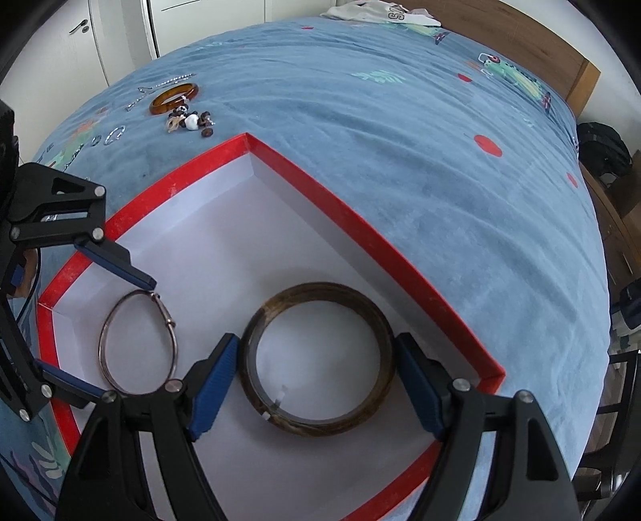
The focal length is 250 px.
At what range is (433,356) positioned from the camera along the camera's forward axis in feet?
0.37

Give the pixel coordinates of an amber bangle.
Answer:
(174, 95)

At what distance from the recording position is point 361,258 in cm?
12.5

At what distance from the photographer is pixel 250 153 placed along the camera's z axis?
0.15 meters

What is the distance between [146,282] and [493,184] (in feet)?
0.97

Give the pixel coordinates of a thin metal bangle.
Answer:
(102, 341)

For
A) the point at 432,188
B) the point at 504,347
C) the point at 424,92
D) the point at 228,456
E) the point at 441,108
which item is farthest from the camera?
the point at 424,92

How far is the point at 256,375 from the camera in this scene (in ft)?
0.35

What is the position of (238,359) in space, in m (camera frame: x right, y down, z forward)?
(-0.035, 0.040, 0.102)

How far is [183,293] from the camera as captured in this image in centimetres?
13.1

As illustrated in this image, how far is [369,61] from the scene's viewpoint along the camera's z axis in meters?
0.33

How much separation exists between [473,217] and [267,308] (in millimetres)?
167

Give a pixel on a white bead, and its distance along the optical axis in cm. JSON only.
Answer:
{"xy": [190, 120], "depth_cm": 18.7}

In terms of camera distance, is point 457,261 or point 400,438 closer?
point 400,438

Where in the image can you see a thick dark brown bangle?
[384, 384]

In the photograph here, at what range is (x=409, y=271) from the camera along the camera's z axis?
101 mm

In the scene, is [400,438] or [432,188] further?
[432,188]

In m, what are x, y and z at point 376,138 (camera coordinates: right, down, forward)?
(0.055, -0.122, 0.200)

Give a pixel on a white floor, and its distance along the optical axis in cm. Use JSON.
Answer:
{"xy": [282, 242], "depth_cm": 14.6}

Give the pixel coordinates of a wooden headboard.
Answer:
(521, 36)

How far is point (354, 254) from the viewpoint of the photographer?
0.422ft

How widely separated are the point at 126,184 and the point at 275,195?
0.15 metres

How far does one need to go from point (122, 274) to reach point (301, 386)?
0.389ft
